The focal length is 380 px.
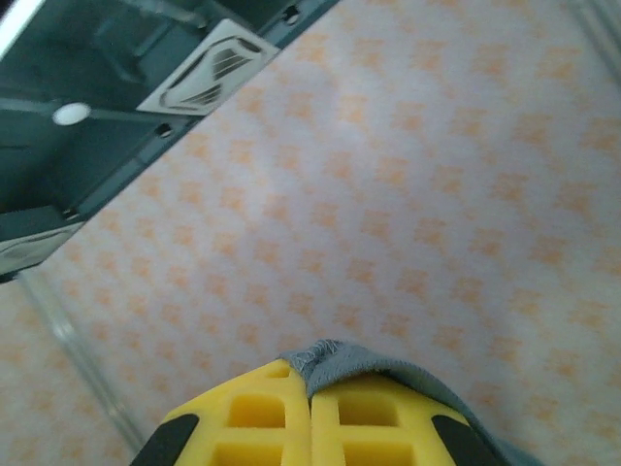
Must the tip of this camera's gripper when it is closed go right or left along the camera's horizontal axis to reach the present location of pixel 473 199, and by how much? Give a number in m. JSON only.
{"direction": "right", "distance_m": 0.262}

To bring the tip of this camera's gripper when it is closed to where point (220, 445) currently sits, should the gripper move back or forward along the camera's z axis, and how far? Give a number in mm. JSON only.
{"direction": "back", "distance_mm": 35}

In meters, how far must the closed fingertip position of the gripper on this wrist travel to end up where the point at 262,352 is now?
0.744

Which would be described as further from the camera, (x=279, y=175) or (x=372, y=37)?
(x=279, y=175)

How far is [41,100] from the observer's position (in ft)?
7.852

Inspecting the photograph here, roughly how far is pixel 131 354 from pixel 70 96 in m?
2.354

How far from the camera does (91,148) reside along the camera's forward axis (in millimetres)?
3359

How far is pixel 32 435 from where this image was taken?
2.550ft

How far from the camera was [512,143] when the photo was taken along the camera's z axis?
1.928ft

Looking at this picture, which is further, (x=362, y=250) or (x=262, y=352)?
(x=262, y=352)

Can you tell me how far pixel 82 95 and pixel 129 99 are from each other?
11.50 inches

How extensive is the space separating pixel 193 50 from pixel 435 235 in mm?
2347

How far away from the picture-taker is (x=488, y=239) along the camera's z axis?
2.057 feet

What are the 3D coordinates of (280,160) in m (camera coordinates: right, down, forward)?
(-0.062, -0.127, 0.698)

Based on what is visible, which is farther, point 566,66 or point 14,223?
point 14,223

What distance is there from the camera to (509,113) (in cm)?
58.0

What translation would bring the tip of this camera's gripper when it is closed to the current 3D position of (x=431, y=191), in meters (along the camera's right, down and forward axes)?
(0.196, -0.099, 0.543)

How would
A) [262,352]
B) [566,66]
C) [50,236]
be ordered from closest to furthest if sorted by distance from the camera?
1. [566,66]
2. [262,352]
3. [50,236]

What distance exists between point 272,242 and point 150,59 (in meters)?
2.358

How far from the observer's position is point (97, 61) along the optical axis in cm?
261.5

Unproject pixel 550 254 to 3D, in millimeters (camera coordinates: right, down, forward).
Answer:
(380, 40, 605)

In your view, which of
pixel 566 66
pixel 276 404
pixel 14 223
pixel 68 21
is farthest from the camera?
pixel 14 223

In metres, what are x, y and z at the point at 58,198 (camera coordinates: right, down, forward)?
(-2.444, -0.299, 3.590)

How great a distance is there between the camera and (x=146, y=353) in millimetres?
885

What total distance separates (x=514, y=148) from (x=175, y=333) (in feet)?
2.518

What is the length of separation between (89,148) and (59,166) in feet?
1.337

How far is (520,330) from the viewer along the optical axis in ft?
2.107
